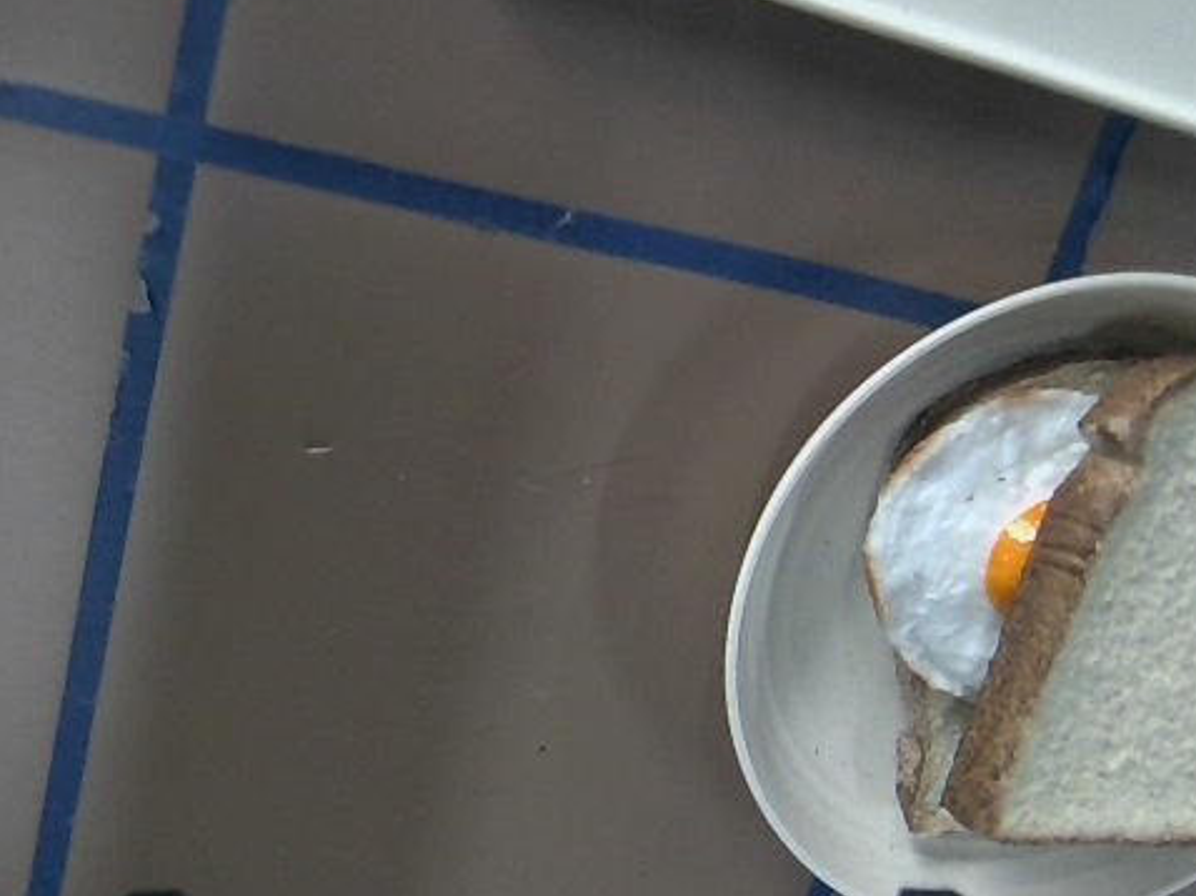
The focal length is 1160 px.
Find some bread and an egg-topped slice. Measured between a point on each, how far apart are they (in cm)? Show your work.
Bread: pixel (1097, 739), depth ≈ 31.1 cm
Egg-topped slice: pixel (959, 511), depth ≈ 30.9 cm
Difference in the image plane ≈ 7.2 cm
Depth difference = 31.1 − 30.9 = 0.2 cm
Straight-line distance = √(difference in the image plane² + depth difference²) = √(7.2² + 0.2²) = 7.2 cm
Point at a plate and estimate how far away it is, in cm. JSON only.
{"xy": [814, 689], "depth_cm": 34.4}
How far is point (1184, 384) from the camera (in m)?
0.294
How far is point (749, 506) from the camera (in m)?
0.331
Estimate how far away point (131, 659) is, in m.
0.328
